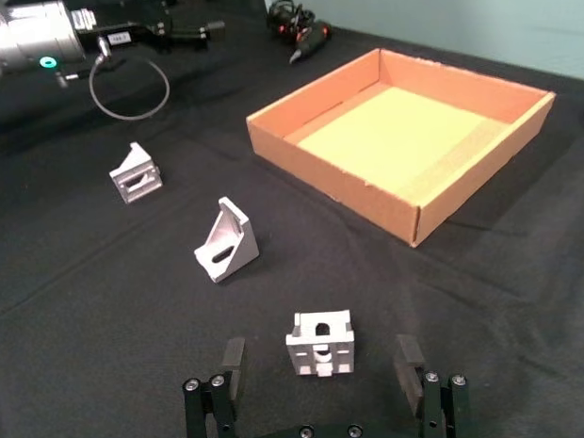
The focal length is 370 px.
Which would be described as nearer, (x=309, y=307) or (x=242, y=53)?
(x=309, y=307)

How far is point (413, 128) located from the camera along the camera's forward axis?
386 millimetres

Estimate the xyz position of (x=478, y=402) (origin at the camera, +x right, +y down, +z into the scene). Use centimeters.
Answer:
(10.0, 9.8, 19.6)

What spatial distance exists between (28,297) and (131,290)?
8.5cm

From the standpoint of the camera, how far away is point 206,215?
0.330 meters

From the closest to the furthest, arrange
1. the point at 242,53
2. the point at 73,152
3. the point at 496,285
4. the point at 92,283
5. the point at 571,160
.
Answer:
the point at 496,285
the point at 92,283
the point at 571,160
the point at 73,152
the point at 242,53

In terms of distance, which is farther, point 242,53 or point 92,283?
point 242,53

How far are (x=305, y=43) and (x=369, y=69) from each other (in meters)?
0.139

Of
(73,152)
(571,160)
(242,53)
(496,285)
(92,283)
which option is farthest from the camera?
(242,53)

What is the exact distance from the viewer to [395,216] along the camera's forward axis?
0.881 feet

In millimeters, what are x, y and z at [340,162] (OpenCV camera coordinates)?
(47, -55, 360)

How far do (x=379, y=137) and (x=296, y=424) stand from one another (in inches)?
11.08

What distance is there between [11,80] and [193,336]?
64.6 centimetres

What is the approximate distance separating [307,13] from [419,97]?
9.66 inches

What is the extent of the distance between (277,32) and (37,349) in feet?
1.834

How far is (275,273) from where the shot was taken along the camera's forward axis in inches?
10.82

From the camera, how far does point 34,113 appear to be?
531mm

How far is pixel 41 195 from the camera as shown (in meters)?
0.385

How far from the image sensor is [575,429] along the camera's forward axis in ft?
0.598

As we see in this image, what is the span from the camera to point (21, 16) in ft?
1.144

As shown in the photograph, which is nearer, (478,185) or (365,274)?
(365,274)

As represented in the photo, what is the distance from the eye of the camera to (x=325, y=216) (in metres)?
0.310

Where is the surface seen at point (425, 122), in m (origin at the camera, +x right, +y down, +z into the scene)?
(0.141, -0.102, 0.390)
